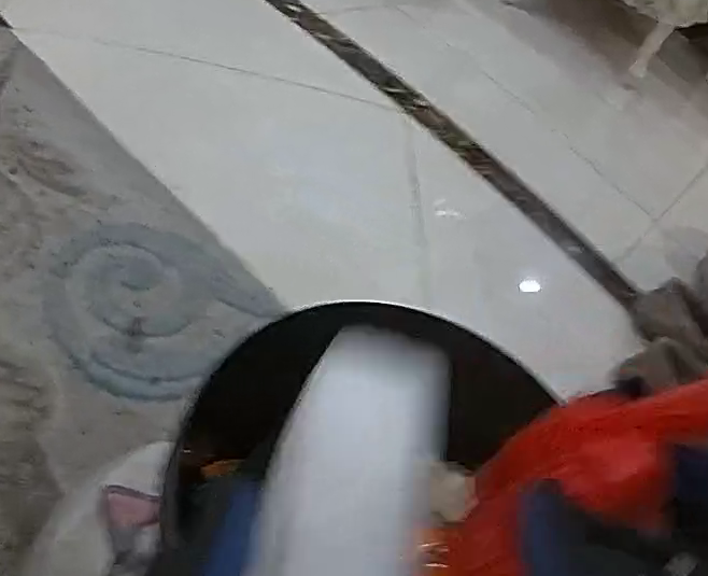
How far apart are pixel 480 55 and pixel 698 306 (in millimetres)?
804

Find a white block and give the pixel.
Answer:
[343,527]

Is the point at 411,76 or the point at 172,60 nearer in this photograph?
the point at 172,60

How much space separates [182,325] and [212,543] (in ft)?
2.25

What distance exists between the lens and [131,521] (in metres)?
0.43

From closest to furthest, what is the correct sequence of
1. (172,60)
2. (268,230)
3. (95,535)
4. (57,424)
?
(95,535) → (57,424) → (268,230) → (172,60)

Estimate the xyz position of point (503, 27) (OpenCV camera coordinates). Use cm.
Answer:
(39.3, -71.0, 167.1)

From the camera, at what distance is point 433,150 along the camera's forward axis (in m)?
1.17

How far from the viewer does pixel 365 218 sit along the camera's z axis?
990 mm

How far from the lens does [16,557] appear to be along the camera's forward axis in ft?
1.74

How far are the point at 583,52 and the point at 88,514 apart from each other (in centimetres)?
180.0

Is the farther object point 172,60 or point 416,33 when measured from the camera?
point 416,33

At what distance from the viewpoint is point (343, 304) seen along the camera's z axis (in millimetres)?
294

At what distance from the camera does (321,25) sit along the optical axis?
133.3 centimetres

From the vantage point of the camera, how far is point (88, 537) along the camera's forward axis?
43.4 cm

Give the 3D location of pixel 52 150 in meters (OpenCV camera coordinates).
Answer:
(-0.428, -0.200, 0.861)

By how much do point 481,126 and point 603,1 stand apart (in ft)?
4.45

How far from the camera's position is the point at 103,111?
0.95 meters
